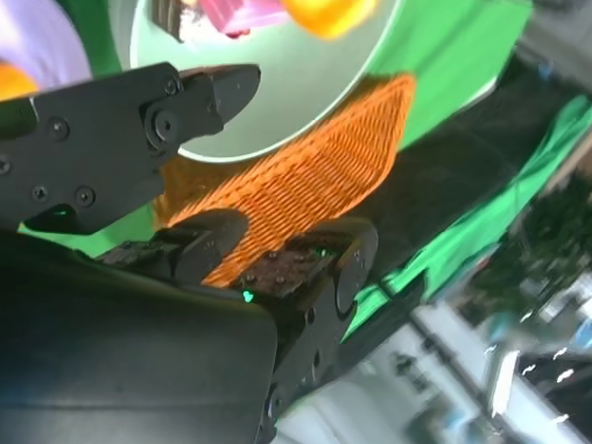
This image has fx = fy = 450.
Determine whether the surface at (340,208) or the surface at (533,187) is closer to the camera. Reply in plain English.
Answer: Out of the surface at (340,208) and the surface at (533,187), closest to the camera is the surface at (340,208).
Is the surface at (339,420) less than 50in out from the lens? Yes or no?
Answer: no
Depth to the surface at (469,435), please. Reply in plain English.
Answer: The scene depth at the surface at (469,435) is 57.9in.
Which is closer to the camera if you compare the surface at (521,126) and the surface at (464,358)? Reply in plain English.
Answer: In the depth comparison of the surface at (521,126) and the surface at (464,358), the closer one is the surface at (521,126).
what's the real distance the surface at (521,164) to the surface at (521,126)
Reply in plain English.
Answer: The direct distance between the surface at (521,164) and the surface at (521,126) works out to 4.2in.
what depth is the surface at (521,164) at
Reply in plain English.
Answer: The estimated depth of the surface at (521,164) from the camera is 40.0in.
